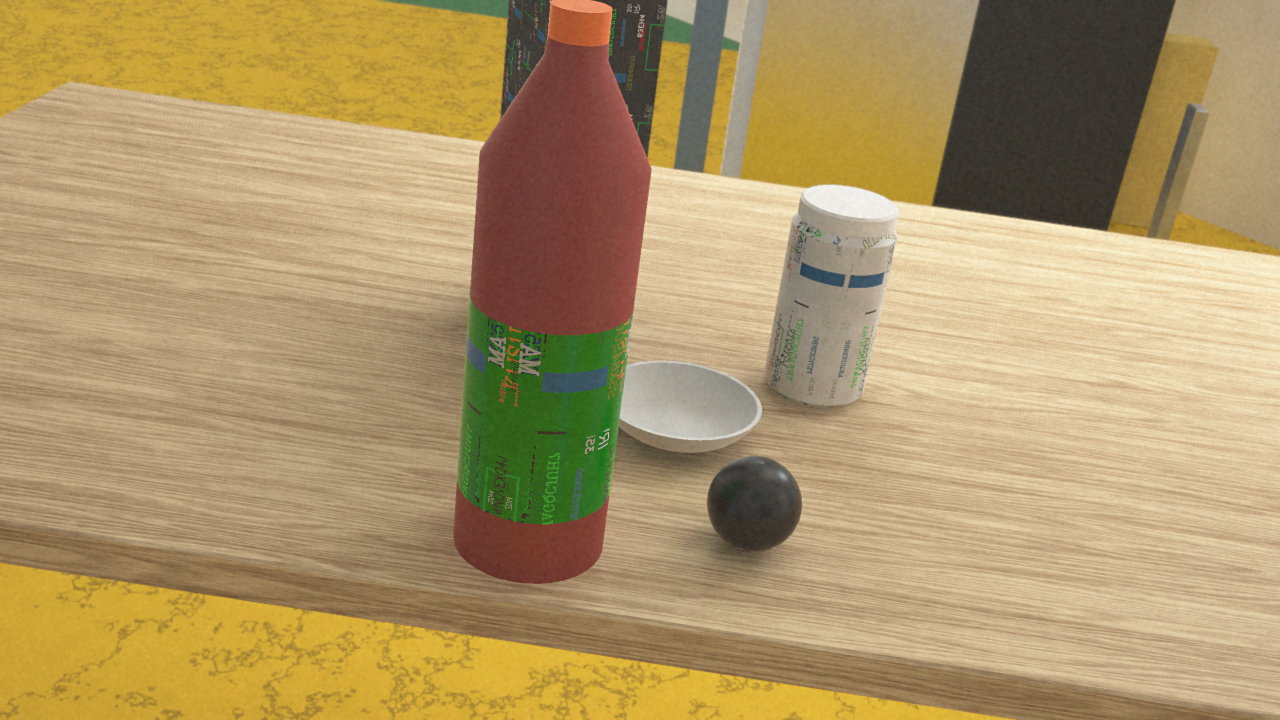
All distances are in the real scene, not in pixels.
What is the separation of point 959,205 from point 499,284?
3.327m

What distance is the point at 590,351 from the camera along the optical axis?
68.1cm

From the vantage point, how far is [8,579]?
1.871 m

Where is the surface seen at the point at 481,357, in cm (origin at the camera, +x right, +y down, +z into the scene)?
(-8.3, -0.1, 69.3)

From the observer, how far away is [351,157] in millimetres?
1334

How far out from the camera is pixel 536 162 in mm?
637

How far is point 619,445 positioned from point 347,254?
0.358 metres

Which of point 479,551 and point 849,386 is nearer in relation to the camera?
point 479,551

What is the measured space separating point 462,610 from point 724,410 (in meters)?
0.274

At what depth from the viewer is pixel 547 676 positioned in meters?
1.825

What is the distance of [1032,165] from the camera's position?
374.7cm

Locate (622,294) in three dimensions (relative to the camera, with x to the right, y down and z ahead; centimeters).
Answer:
(-0.9, -3.4, 68.1)

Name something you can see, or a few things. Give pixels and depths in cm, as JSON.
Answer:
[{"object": "bottle", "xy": [550, 311], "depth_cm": 66.4}, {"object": "bowl", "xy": [686, 406], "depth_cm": 93.8}]

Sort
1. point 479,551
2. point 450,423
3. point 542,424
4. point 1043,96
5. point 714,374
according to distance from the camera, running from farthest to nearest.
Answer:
point 1043,96 > point 714,374 > point 450,423 > point 479,551 > point 542,424

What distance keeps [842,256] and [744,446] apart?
147mm

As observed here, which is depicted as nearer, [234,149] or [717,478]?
[717,478]

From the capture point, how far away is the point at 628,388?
3.055 feet

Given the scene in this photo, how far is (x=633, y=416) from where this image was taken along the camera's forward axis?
915 mm
